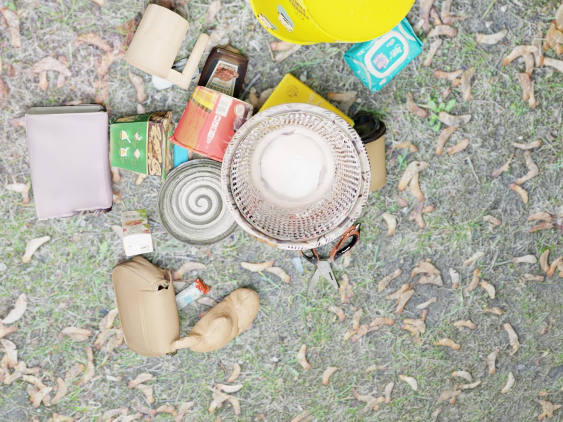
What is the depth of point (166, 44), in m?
0.956
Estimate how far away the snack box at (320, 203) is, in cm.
117.3
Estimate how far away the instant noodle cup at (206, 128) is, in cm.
100.1
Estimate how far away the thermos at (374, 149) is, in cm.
112.6
